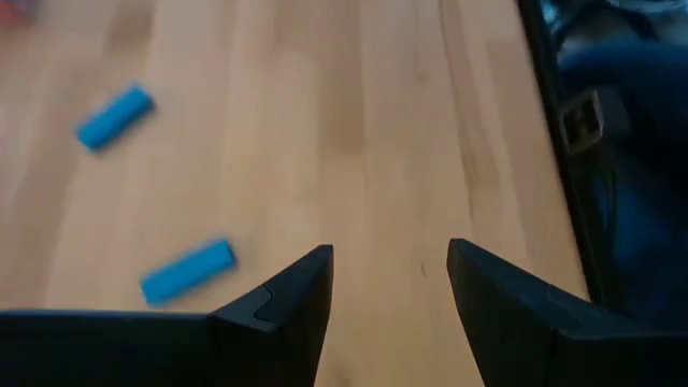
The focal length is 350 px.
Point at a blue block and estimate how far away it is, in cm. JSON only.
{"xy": [201, 263], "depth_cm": 29.2}
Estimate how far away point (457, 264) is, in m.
0.098
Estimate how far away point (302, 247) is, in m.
0.313
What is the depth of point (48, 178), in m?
0.331
